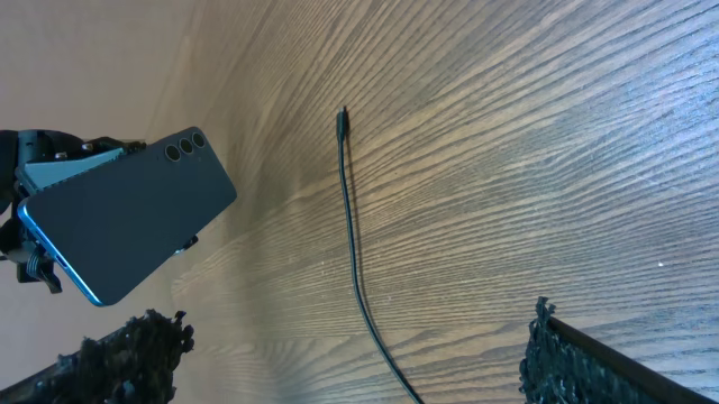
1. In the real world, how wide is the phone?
Somewhere near 7.4 cm.
